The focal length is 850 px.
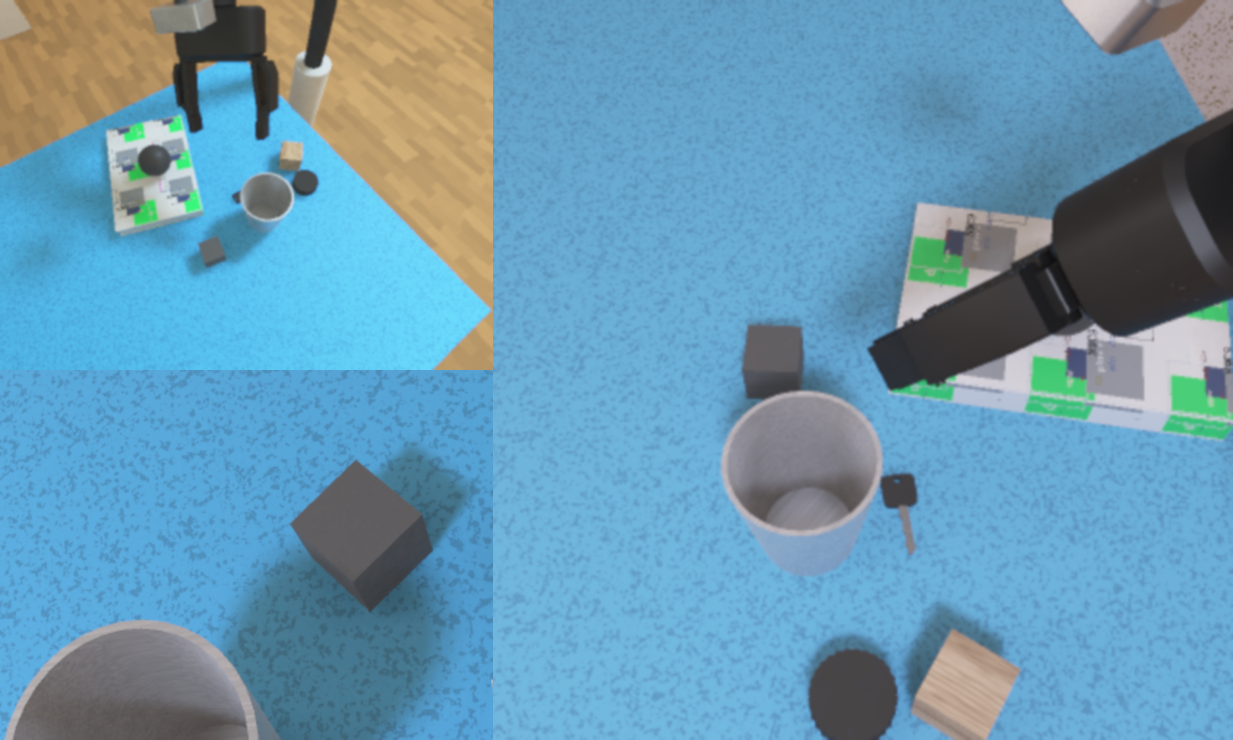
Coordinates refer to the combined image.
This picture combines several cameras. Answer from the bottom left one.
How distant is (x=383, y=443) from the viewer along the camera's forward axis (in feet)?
1.276

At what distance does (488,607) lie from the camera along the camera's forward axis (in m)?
0.346

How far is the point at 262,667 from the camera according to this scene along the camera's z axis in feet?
1.203

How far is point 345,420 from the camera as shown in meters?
0.400

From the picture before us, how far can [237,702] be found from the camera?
0.318 meters

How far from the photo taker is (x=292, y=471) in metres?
0.399
